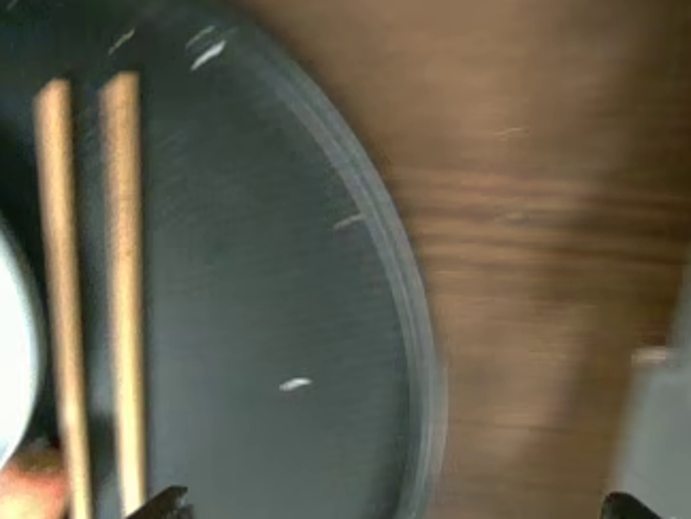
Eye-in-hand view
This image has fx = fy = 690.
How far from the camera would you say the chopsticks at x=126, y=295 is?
The chopsticks at x=126, y=295 has a depth from the camera of 30.4cm.
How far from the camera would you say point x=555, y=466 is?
Point x=555, y=466 has a depth from the camera of 28.4cm.
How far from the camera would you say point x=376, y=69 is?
Point x=376, y=69 has a depth from the camera of 26.6cm.
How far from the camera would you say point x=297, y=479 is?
Point x=297, y=479 has a depth from the camera of 30.8cm.
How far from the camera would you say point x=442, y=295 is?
Point x=442, y=295 has a depth from the camera of 27.9cm.
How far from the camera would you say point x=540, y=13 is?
Point x=540, y=13 has a depth from the camera of 25.0cm.
